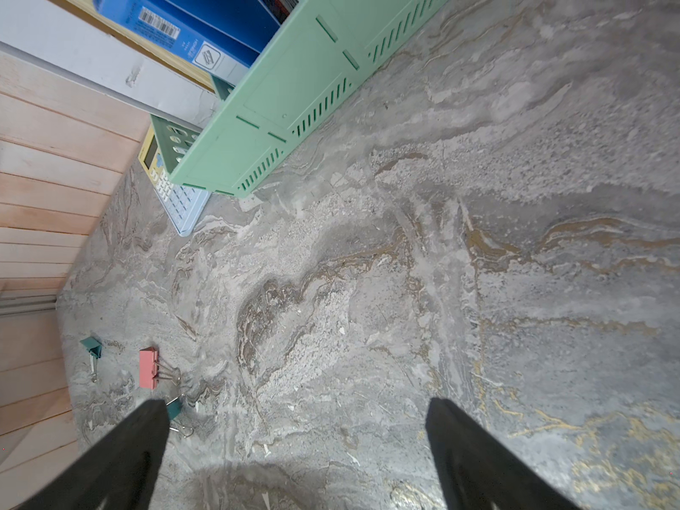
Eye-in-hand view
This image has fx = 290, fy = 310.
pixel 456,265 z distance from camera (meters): 0.21
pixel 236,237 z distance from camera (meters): 0.31
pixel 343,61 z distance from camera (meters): 0.21
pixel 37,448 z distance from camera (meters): 0.55
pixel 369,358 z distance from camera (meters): 0.24
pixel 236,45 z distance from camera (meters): 0.18
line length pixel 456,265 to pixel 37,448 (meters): 0.92
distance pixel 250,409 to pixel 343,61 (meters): 0.32
